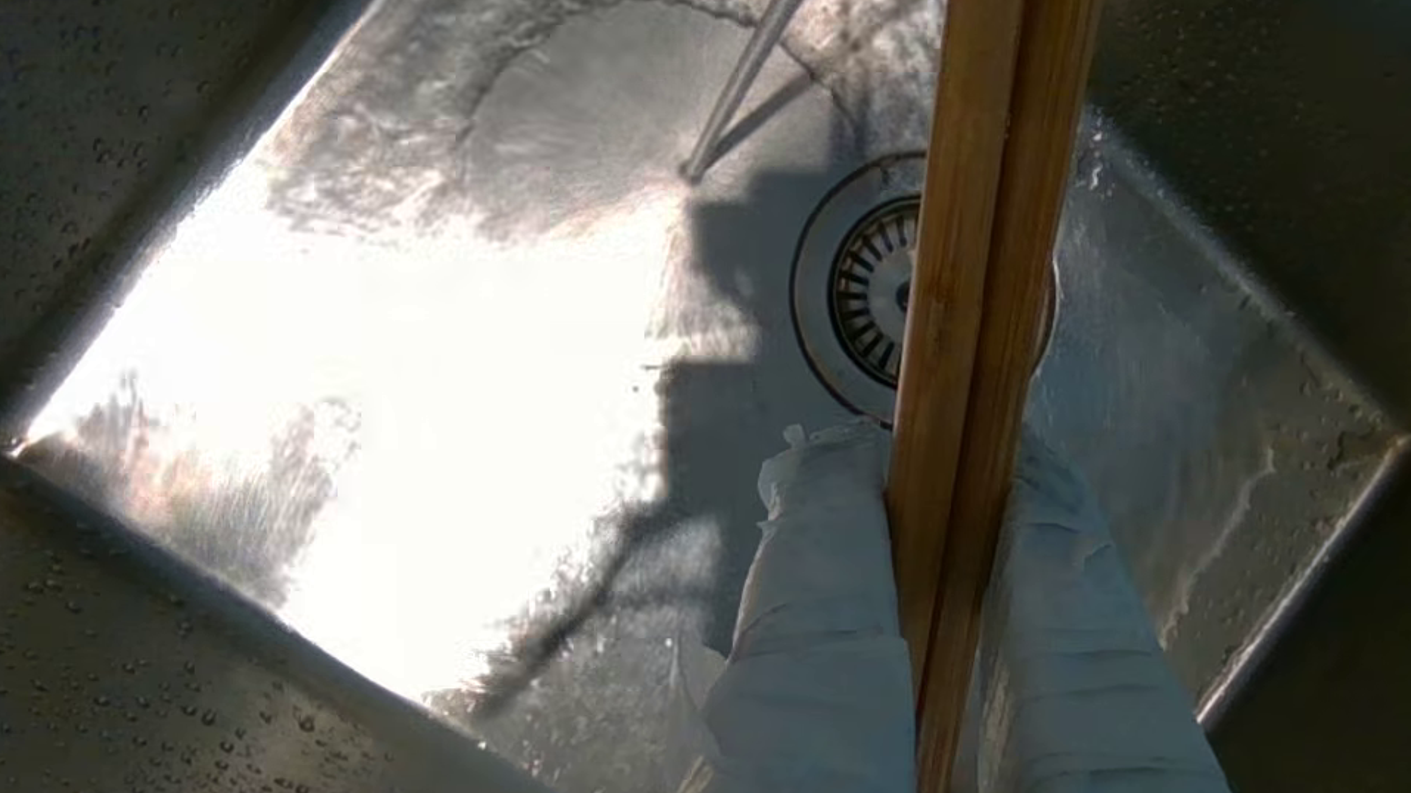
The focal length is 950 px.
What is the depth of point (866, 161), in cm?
39.5
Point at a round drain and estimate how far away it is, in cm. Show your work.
Pixel: (855, 248)
Opposite edges: (838, 397), (864, 167)
Span in the image = √((864 - 838)² + (397 - 167)²) = 231 px
True span ≈ 9.6 cm
Depth = focal length × true span / span in the image = 950 × 9.6 / 231 = 39.5 cm
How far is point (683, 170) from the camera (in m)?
0.377
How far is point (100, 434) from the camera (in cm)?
34.0
